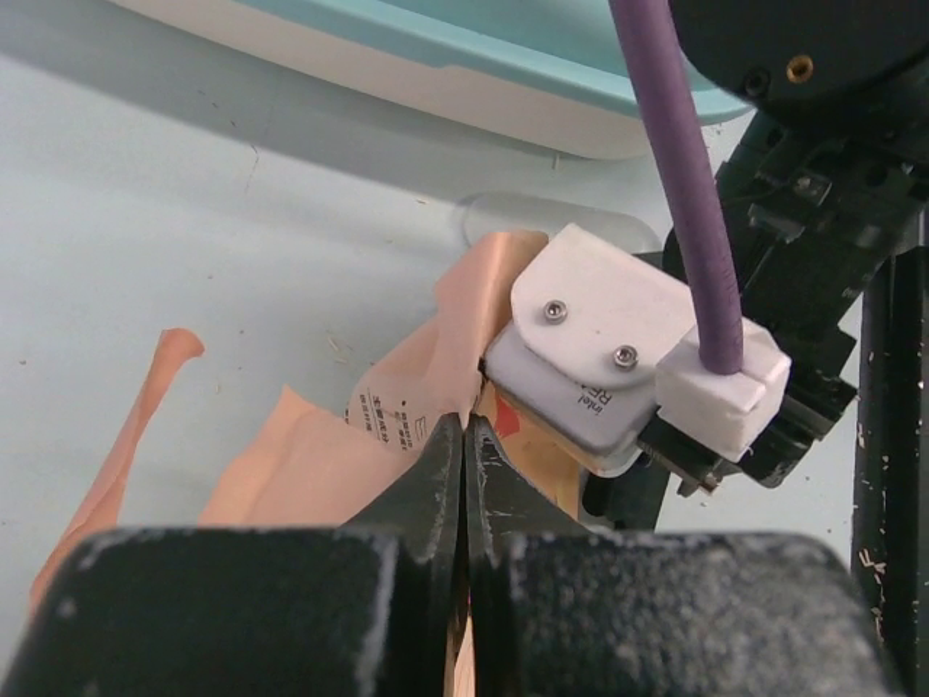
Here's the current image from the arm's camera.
| forward reach from the gripper tips to the litter box at pixel (530, 71) | 18.0 cm |
| sideways move to the litter box at pixel (530, 71) | right 3.0 cm |
